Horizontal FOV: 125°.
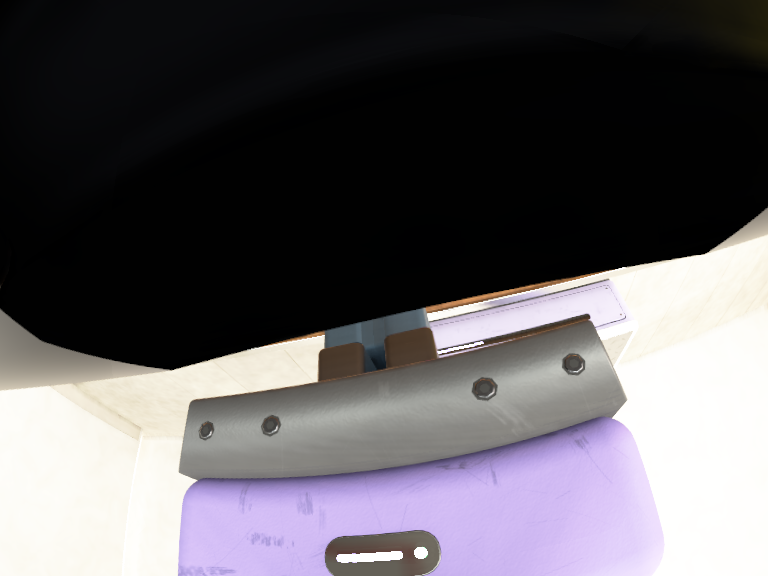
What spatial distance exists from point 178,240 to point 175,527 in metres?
4.496

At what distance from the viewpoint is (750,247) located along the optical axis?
1797 mm

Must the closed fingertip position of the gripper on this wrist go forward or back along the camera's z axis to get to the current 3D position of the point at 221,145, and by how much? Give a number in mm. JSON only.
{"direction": "back", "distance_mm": 75}

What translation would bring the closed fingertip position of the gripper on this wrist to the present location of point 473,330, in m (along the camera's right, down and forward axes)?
(0.178, 0.096, 0.544)

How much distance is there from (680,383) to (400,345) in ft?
13.004

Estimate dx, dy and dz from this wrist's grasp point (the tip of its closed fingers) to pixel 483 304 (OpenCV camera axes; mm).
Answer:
(172, 40, 455)

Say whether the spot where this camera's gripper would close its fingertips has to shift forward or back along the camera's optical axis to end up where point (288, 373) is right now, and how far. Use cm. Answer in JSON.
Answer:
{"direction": "forward", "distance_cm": 233.5}

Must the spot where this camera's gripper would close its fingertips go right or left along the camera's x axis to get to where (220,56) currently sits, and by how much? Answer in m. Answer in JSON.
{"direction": "left", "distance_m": 0.028}

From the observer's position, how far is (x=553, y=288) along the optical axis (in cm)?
56.9

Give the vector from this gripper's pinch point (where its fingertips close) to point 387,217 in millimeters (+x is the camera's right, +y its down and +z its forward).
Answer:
(2, 6, -101)

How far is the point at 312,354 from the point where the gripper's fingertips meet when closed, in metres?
2.256

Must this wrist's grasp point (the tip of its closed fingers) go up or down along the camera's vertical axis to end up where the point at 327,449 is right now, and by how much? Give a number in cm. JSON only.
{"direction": "down", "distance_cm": 4.2}

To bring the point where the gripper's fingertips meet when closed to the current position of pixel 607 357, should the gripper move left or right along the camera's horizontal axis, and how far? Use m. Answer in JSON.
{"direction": "right", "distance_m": 0.044}

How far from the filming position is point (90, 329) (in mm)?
32

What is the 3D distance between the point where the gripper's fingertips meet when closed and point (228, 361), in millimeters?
2506

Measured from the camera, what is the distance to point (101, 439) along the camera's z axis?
9.196 feet

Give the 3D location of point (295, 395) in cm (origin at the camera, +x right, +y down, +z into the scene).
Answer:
(-1.9, 2.3, 7.0)

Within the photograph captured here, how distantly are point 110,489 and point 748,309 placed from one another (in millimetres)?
7713

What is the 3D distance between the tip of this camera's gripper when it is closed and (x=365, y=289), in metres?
0.108

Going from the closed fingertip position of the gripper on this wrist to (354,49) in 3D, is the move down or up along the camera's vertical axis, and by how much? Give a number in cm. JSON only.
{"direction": "up", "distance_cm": 3.0}
